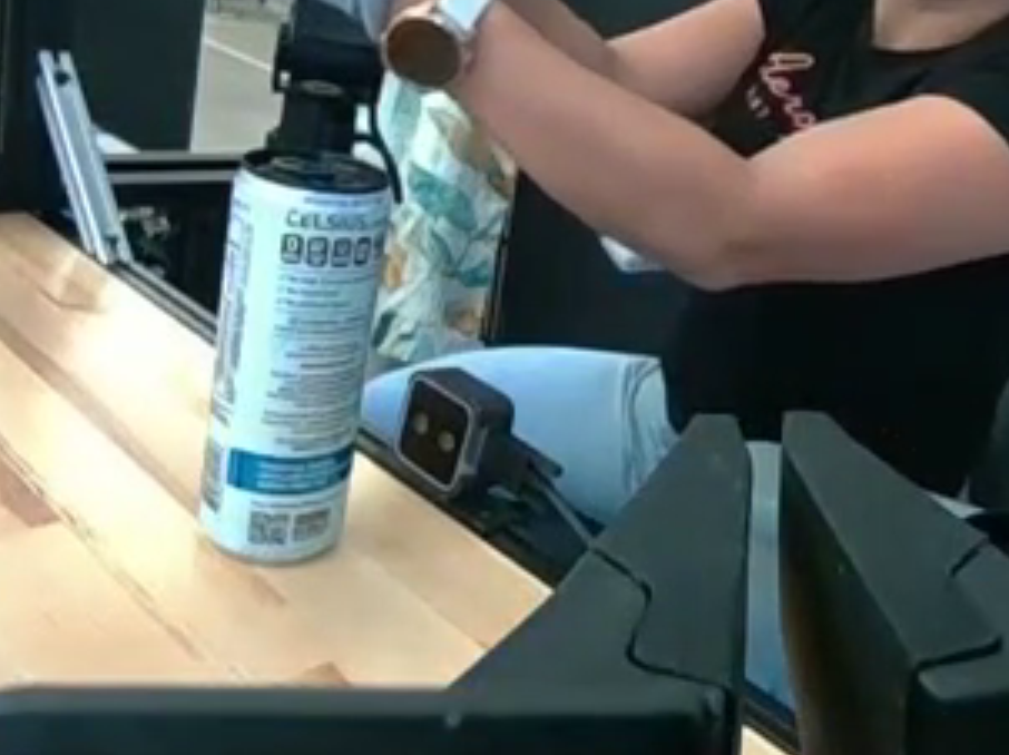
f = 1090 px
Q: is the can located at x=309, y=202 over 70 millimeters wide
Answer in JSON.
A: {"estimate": false}
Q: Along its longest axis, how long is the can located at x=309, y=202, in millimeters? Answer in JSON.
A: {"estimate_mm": 161}
